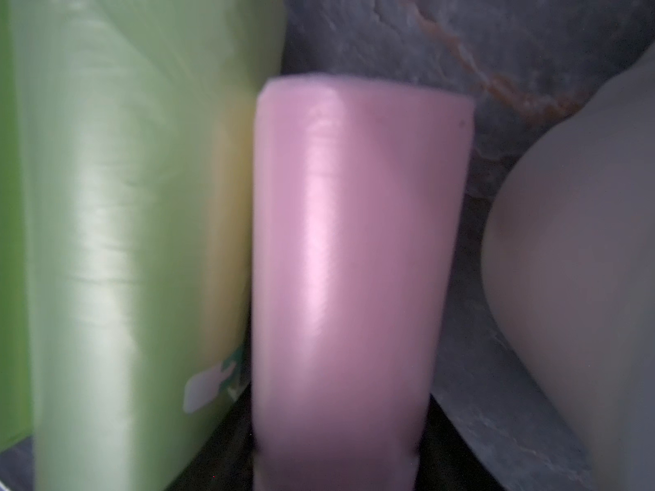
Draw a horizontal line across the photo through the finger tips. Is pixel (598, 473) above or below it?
Below
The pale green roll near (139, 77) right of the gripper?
No
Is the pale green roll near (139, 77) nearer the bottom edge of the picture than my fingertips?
No
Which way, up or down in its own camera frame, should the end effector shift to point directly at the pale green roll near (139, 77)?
Up
